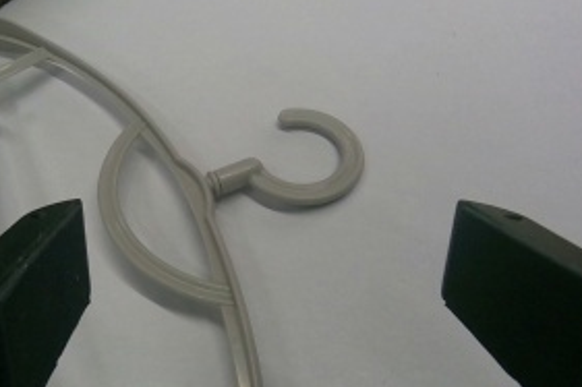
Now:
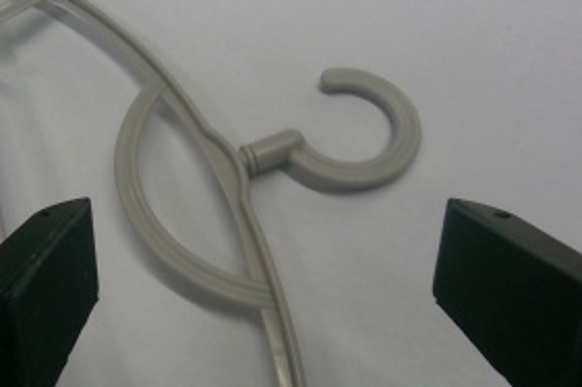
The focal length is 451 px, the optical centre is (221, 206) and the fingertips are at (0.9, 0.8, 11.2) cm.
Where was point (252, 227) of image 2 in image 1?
[215, 239]
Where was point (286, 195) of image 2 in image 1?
[248, 214]
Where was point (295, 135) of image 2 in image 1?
[254, 162]
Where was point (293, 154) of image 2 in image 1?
[252, 177]
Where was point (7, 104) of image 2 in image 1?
[7, 146]
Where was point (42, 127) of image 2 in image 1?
[37, 163]
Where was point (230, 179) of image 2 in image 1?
[198, 199]
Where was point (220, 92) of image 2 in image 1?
[191, 130]
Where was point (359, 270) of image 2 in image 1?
[311, 274]
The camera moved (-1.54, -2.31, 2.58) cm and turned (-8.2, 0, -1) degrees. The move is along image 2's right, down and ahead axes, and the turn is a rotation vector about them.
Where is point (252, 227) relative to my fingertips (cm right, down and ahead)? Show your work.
Match in image 1: (215, 239)
Lens distortion: small
Without the rotation = (215, 239) rotated by (8.2, 0, 1) degrees = (215, 174)
Shift in y = 174 - 227 = -53 px
Pixels from centre = 174 - 206 = -32 px
Depth = (focal length * move down - pixels from centre * move ahead) / shift = (451 * (-2.31) - (-32) * 2.58) / (-53) = (-1041.81 - (-82.56)) / (-53) = -959.25 / (-53) = 18.1 cm
Right of the camera = (x - centre x) * depth / focal length = (252 - 221) * 18.1 / 451 = 1.2 cm
Down from the camera = (y - centre y) * depth / focal length = (227 - 206) * 18.1 / 451 = 0.8 cm
From the fingertips = (right, down, depth) - fingertips = (1.2, 0.8, 18.1) - (0.9, 0.8, 11.2) = (0.3, 0.0, 6.9) cm
Is that point where the fingertips would close? no
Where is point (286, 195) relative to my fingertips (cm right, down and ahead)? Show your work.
Match in image 1: (248, 214)
Lens distortion: small
Without the rotation = (248, 214) rotated by (8.2, 0, 1) degrees = (249, 150)
Shift in y = 150 - 195 = -45 px
Pixels from centre = 150 - 206 = -56 px
Depth = (focal length * move down - pixels from centre * move ahead) / shift = (451 * (-2.31) - (-56) * 2.58) / (-45) = (-1041.81 - (-144.48)) / (-45) = -897.33 / (-45) = 19.9 cm
Right of the camera = (x - centre x) * depth / focal length = (286 - 221) * 19.9 / 451 = 2.9 cm
Down from the camera = (y - centre y) * depth / focal length = (195 - 206) * 19.9 / 451 = -0.5 cm
From the fingertips = (right, down, depth) - fingertips = (2.9, -0.5, 19.9) - (0.9, 0.8, 11.2) = (2.0, -1.3, 8.7) cm
Is that point where the fingertips would close? no
